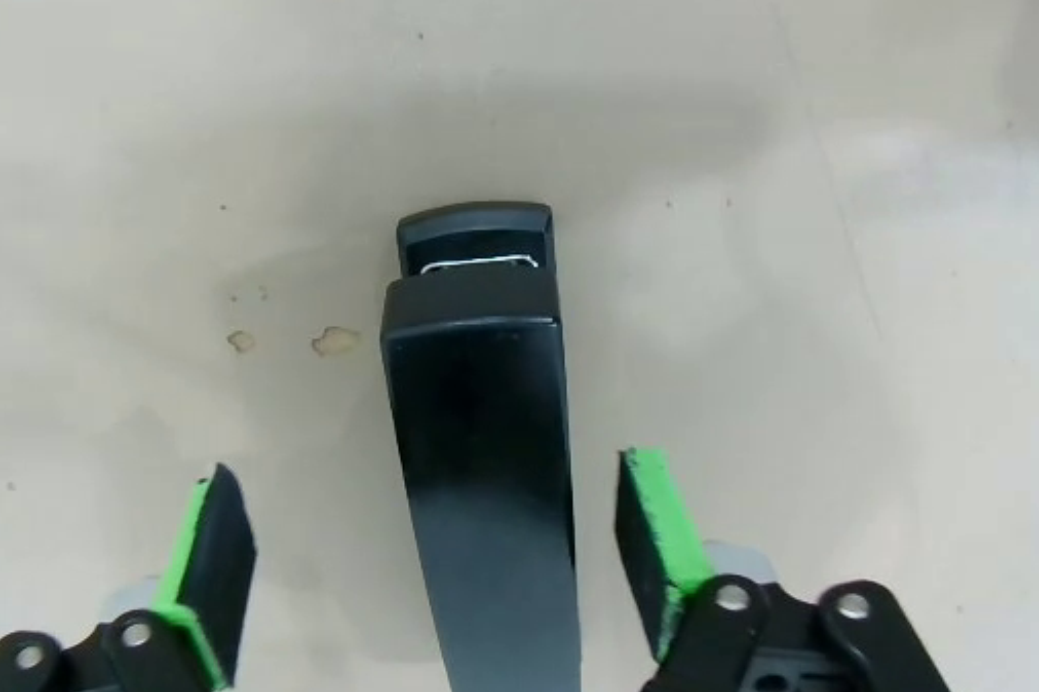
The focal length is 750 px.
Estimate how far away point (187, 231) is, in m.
0.157
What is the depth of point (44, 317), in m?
0.161
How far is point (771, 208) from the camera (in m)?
0.158
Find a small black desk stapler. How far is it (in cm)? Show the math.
Location: (475, 479)
Edges: (403, 477), (569, 463)
Size in the image = sqrt((569 - 403)**2 + (477 - 463)**2) = 167 px
True size ~ 2.6 cm
Distance from the camera = focal length * true size / size in the image = 750 * 2.6 / 167 = 11.7 cm
